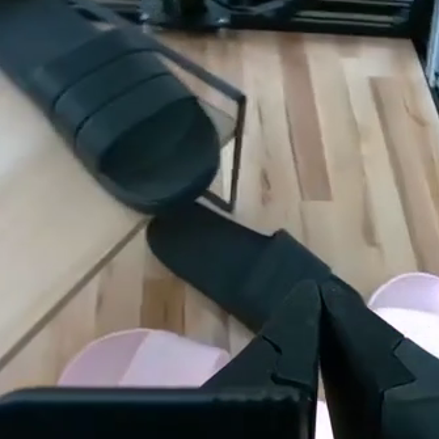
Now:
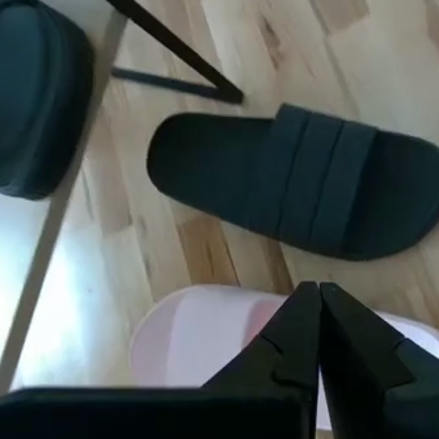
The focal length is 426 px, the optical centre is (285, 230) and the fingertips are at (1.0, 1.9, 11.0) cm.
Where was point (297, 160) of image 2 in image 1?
[281, 269]
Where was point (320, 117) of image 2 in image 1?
[301, 248]
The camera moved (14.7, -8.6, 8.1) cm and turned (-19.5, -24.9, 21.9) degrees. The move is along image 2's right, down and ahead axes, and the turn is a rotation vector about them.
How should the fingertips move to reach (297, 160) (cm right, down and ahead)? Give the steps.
Same point in image 1: (281, 269)
Lens distortion: small
Corrected for the turn = (281, 269) rotated by (19.5, 24.9, -21.9) degrees = (465, 79)
Shift in x = 465 - 297 = 168 px
Pixels from centre = 465 - 285 = 180 px
Depth = (focal length · move right - pixels from centre · move ahead) / shift = (426 · 14.7 - 180 · 8.1) / 168 = (6262.2 - 1458) / 168 = 4804.2 / 168 = 28.6 cm
Right of the camera = (x - centre x) · depth / focal length = (297 - 285) · 28.6 / 426 = 0.8 cm
Down from the camera = (y - centre y) · depth / focal length = (160 - 230) · 28.6 / 426 = -4.7 cm
From the fingertips = (right, down, depth) - fingertips = (0.8, -4.7, 28.6) - (1.0, 1.9, 11.0) = (-0.2, -6.6, 17.6) cm
Between the fingers? no
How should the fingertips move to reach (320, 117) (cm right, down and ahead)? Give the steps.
Same point in image 1: (301, 248)
Lens distortion: small
Corrected for the turn = (301, 248) rotated by (19.5, 24.9, -21.9) degrees = (481, 44)
Shift in x = 481 - 320 = 161 px
Pixels from centre = 481 - 285 = 196 px
Depth = (focal length · move right - pixels from centre · move ahead) / shift = (426 · 14.7 - 196 · 8.1) / 161 = (6262.2 - 1587.6) / 161 = 4674.6 / 161 = 29.0 cm
Right of the camera = (x - centre x) · depth / focal length = (320 - 285) · 29.0 / 426 = 2.4 cm
Down from the camera = (y - centre y) · depth / focal length = (117 - 230) · 29.0 / 426 = -7.7 cm
From the fingertips = (right, down, depth) - fingertips = (2.4, -7.7, 29.0) - (1.0, 1.9, 11.0) = (1.4, -9.6, 18.0) cm
Between the fingers? no
